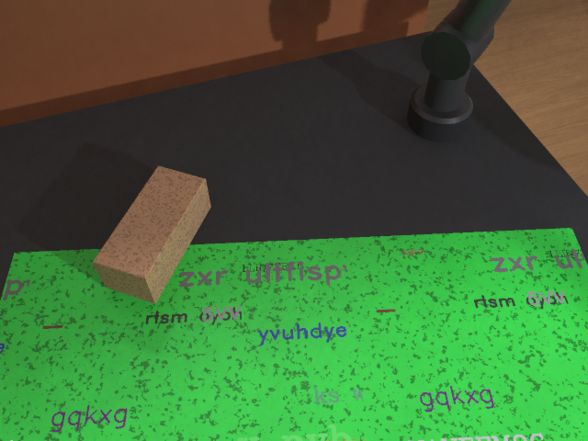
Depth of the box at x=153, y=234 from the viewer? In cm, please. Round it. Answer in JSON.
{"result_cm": 51}
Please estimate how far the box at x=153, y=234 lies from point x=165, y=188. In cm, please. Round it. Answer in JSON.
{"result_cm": 5}
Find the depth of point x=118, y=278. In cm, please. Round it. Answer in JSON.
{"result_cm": 50}
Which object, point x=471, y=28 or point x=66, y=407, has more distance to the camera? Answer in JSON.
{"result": "point x=471, y=28"}
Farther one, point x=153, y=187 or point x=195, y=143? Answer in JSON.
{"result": "point x=195, y=143"}
